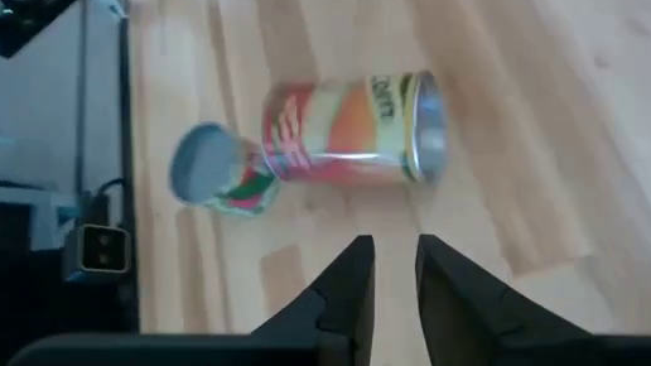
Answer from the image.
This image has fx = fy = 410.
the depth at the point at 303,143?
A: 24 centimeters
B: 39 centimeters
A
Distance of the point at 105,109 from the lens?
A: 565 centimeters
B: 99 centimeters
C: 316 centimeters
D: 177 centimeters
D
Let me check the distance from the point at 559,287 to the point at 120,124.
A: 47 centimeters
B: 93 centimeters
A
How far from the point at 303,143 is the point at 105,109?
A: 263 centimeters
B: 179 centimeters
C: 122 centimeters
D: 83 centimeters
B
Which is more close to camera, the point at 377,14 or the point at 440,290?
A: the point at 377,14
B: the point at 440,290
B
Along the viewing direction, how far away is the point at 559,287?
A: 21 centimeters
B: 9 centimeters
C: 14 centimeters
A
